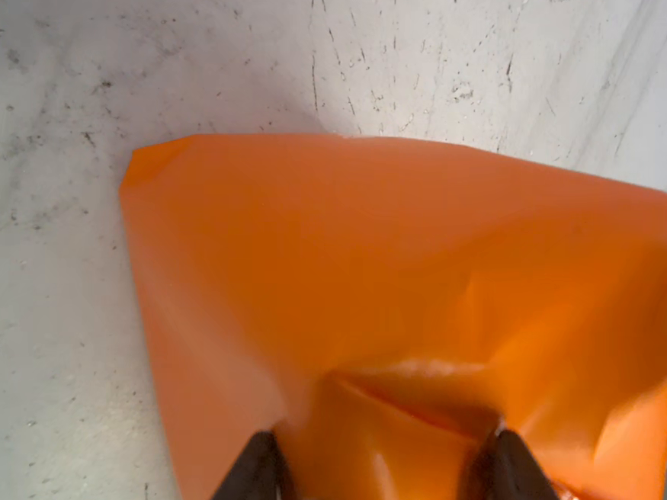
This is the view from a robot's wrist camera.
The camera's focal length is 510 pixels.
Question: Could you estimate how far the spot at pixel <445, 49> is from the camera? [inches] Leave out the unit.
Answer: 9.0

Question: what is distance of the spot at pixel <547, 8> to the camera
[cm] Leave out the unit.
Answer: 25.8

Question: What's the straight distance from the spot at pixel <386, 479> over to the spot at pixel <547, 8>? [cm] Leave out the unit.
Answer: 26.1

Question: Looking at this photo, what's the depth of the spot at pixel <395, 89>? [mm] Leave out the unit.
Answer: 220

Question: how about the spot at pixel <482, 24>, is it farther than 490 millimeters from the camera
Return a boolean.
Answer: false

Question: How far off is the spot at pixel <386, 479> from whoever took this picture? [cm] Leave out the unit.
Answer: 8.0

